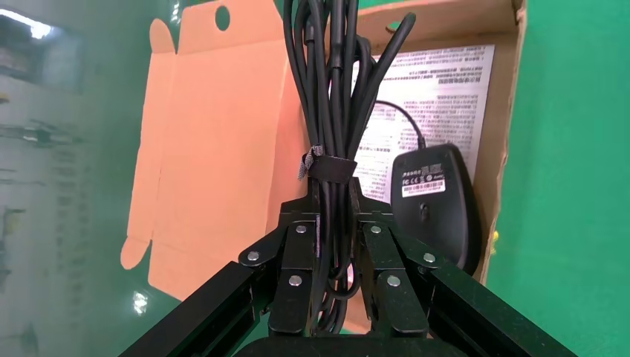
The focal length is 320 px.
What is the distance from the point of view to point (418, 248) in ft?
0.36

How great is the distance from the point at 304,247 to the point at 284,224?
0.065 ft

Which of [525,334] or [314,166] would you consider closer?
[525,334]

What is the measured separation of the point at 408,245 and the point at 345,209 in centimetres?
4.1

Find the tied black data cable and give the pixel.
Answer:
[331,111]

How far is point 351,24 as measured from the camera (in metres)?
0.14

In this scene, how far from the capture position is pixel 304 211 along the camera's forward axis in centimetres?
13.5

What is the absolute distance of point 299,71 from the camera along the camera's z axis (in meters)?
0.15

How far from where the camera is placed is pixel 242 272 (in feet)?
0.32

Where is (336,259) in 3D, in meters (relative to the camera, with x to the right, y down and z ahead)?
(0.013, 0.039, 0.154)

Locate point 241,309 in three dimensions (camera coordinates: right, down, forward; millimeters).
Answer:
(-20, 39, 95)

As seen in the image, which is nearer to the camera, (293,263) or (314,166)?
(293,263)

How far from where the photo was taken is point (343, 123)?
14.1 cm

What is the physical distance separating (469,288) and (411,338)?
27 mm

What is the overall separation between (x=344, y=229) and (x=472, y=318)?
70 millimetres

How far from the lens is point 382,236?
115 mm

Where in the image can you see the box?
(496, 115)

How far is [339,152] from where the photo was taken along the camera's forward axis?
142 mm
